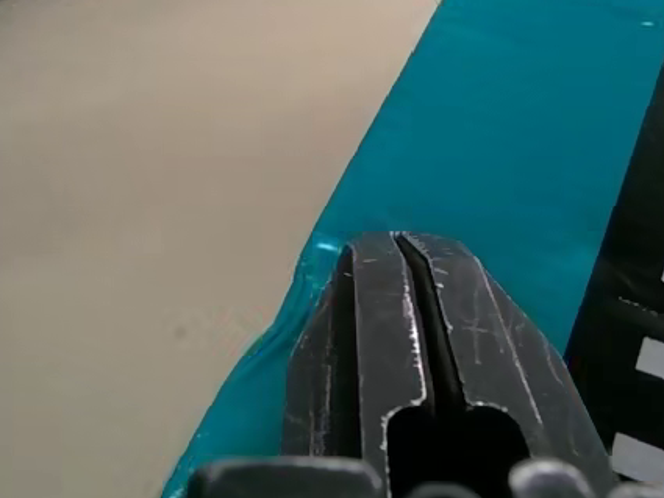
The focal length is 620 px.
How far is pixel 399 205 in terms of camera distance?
0.118 metres

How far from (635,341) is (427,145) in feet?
0.175

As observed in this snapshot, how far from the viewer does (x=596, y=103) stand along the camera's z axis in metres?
0.120

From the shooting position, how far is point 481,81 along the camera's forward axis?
0.129m

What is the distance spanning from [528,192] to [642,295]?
27 millimetres

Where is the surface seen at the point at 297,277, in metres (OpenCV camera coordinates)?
(-0.006, 0.005, 0.115)

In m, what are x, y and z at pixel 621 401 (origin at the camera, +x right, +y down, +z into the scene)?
(0.044, 0.023, 0.092)

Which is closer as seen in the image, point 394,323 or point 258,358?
point 394,323

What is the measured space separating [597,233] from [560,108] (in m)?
0.029

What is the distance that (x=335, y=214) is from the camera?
11.9 cm

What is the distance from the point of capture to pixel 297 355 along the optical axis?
0.073m

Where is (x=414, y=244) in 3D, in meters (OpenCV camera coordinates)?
(0.011, -0.001, 0.082)

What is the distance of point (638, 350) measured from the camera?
0.096m

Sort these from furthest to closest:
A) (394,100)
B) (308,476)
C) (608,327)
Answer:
1. (394,100)
2. (608,327)
3. (308,476)

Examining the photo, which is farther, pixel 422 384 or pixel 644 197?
pixel 644 197

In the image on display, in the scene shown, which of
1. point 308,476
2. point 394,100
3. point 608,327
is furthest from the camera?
point 394,100

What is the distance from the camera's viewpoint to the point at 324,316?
0.074 meters

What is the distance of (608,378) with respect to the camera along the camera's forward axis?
3.71 inches

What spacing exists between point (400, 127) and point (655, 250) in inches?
2.12

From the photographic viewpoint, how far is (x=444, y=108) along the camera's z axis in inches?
5.03

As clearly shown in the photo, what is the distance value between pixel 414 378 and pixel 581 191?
0.218ft

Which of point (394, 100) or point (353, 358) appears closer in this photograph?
point (353, 358)

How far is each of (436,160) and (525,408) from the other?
0.070 metres
